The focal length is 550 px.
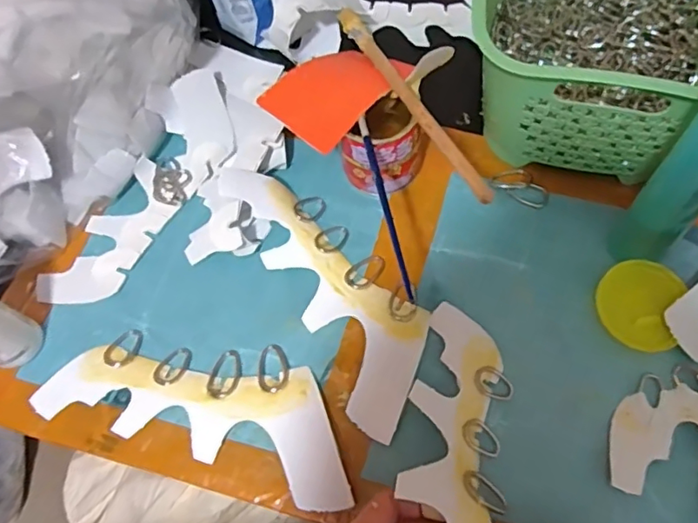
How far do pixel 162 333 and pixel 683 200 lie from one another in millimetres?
367

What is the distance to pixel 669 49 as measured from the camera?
413 millimetres

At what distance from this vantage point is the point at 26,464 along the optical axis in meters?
1.070

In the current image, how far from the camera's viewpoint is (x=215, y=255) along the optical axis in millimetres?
432

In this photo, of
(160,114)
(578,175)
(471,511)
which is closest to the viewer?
(471,511)

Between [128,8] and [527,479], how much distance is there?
17.37 inches

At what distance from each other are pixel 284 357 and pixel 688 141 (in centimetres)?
29.1

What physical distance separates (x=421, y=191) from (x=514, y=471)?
0.724 ft

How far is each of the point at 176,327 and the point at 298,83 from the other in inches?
8.04

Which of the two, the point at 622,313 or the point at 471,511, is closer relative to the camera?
the point at 471,511

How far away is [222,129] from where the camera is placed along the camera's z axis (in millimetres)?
468

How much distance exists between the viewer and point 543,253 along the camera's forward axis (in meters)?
0.400

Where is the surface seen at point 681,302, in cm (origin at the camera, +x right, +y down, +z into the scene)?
(23.1, 2.9, 35.9)

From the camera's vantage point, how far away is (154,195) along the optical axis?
1.530 ft

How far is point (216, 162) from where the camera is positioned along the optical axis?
1.492ft

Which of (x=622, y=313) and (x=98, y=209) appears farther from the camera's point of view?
(x=98, y=209)

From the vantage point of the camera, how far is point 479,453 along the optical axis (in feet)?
1.136

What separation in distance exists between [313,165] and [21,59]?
0.213m

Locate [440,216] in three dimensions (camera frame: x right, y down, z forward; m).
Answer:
(0.073, -0.035, 0.427)

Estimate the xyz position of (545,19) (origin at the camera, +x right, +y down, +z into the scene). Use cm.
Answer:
(16.9, -20.8, 45.8)

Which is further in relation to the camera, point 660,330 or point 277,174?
point 277,174

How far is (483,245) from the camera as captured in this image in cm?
41.2

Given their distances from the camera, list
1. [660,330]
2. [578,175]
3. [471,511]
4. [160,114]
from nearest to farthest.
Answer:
[471,511], [660,330], [578,175], [160,114]
